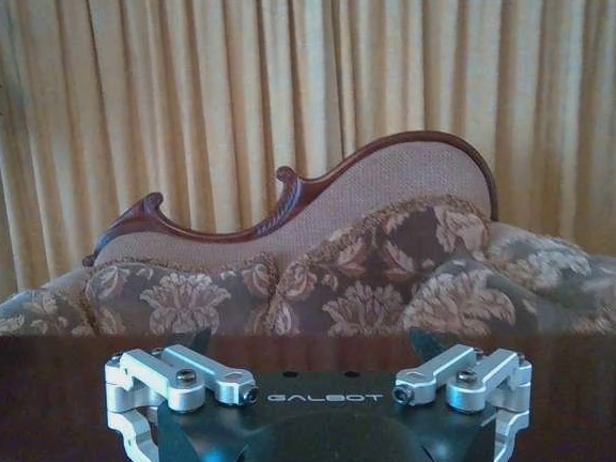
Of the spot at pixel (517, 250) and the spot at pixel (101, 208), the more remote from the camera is the spot at pixel (101, 208).
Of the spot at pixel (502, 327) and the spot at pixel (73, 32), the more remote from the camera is the spot at pixel (73, 32).
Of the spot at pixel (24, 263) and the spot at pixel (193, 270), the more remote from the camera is the spot at pixel (24, 263).
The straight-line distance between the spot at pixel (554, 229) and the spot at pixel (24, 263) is 2.85 m.
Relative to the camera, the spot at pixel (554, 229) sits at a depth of 2.11 m.
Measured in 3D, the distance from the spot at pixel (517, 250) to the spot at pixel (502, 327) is 0.46 m.
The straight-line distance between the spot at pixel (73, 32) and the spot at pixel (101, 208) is 0.91 m.
